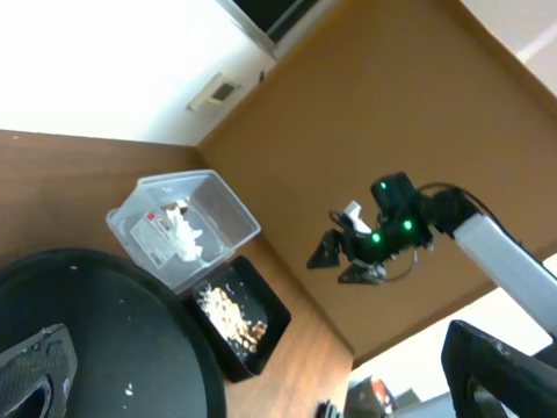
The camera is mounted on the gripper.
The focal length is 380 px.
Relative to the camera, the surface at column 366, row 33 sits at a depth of 1039 millimetres.
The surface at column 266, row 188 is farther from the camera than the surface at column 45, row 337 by 1090 millimetres.
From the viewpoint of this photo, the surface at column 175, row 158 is 1039 millimetres away.
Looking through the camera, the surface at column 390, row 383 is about 2886 millimetres away.
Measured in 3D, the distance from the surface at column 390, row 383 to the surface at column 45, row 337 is 3218 millimetres.
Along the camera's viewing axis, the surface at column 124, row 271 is 578 millimetres out.
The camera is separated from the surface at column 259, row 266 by 1004 millimetres.
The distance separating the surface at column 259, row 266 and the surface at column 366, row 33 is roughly 698 millimetres.
